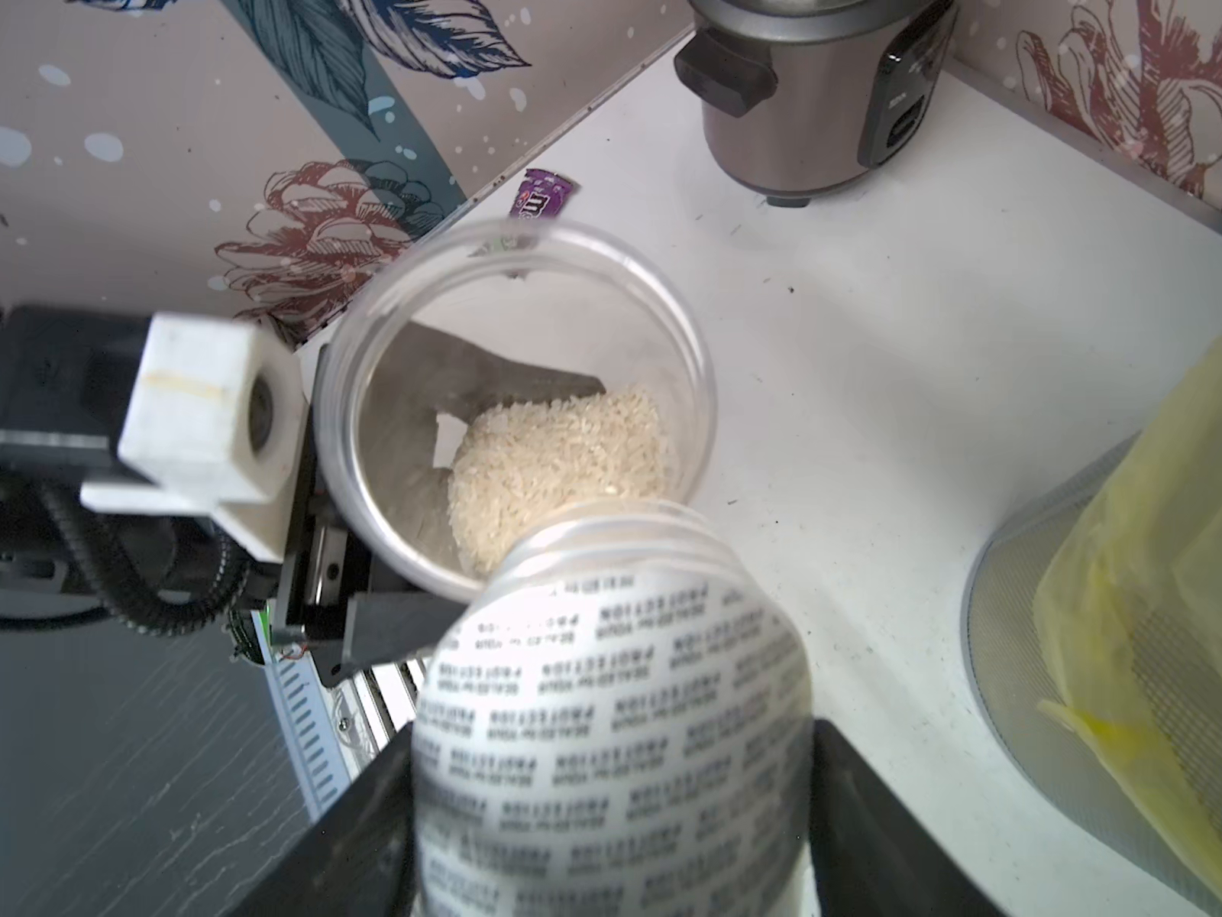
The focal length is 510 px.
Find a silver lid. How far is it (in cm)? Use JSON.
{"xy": [611, 715], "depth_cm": 7.0}
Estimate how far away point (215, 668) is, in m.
0.482
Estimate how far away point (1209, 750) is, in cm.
15.1
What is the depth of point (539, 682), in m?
0.072
